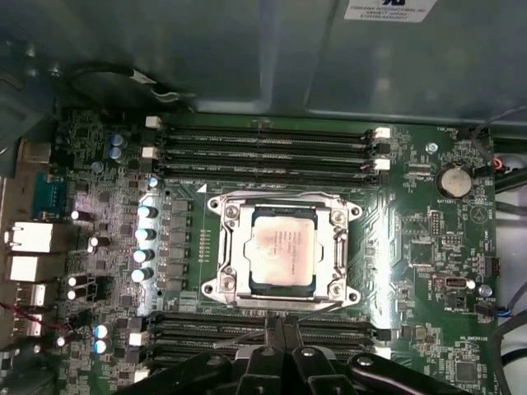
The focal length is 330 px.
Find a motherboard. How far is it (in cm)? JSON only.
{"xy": [220, 222], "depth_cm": 22.0}
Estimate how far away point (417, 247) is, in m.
0.218
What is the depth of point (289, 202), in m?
0.218
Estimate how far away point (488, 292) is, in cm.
21.3
